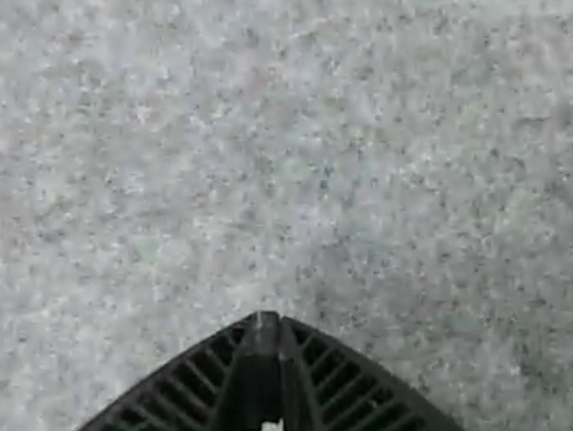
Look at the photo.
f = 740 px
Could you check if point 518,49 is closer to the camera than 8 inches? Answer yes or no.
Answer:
yes
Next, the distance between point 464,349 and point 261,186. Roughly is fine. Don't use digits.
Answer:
two inches
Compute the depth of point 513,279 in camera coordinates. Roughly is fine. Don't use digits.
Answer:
five inches
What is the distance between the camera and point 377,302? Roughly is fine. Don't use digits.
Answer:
five inches
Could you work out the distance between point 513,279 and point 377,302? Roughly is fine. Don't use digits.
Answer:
one inch
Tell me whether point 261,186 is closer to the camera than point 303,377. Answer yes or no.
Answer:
no
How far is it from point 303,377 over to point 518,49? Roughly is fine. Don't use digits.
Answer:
three inches
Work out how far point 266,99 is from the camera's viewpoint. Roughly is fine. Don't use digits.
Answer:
five inches
